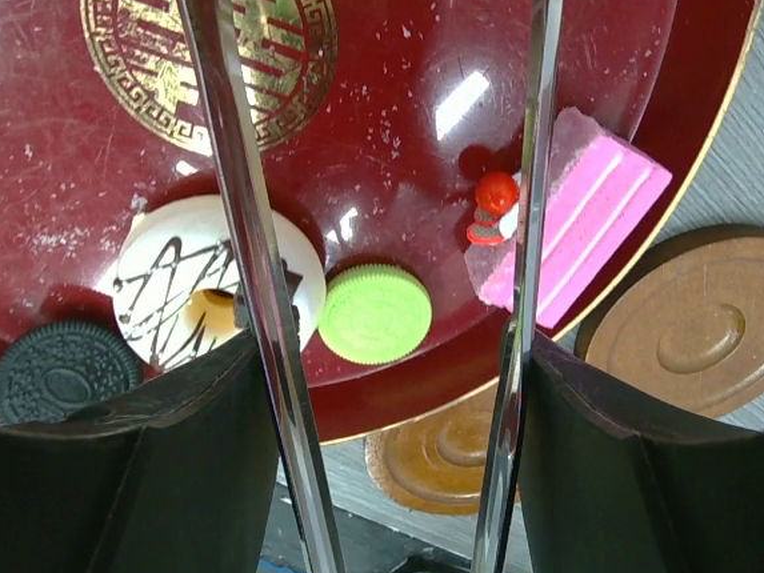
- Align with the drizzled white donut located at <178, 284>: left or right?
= left
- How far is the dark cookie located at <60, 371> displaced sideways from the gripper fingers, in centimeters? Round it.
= left 12
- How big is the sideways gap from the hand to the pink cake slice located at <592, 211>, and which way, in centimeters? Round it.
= right 6
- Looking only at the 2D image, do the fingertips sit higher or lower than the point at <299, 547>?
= higher
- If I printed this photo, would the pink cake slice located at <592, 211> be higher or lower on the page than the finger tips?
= higher
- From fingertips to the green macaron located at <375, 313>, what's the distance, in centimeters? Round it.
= 5
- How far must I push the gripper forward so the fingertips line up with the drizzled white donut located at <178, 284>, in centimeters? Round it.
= 1
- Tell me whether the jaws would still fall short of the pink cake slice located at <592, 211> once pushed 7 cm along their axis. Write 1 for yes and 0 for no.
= 0
